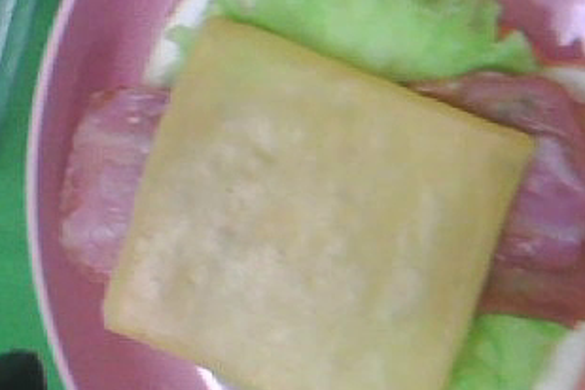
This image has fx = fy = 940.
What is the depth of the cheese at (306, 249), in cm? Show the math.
Real size ≈ 8.3 cm
Opposite edges: (251, 389), (374, 77)
Size in the image = √((374 - 251)² + (389 - 77)²) = 335 px
Distance from the camera = focal length × real size / size in the image = 940 × 8.3 / 335 = 23.3 cm
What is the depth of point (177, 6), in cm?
23.5
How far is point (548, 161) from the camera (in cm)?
19.0
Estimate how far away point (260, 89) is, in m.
0.22
